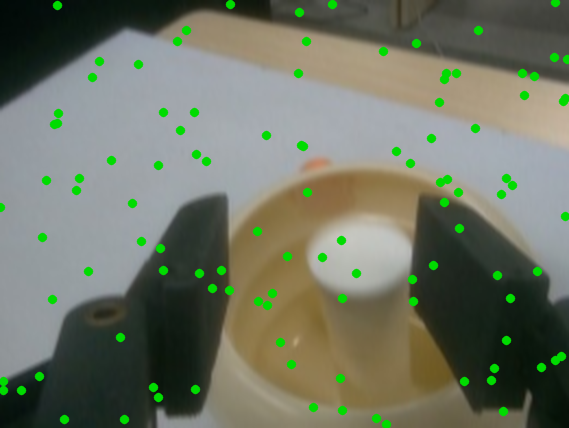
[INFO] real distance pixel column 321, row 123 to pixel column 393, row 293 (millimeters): 217
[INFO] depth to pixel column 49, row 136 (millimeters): 385
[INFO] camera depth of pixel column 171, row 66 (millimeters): 430
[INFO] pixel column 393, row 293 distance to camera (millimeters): 143
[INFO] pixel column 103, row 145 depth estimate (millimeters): 365
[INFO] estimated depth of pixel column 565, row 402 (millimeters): 63
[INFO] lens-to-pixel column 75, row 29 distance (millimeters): 830
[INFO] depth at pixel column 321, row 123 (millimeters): 341
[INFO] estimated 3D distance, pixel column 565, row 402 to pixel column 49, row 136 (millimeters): 406
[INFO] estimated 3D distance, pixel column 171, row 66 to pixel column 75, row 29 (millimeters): 521
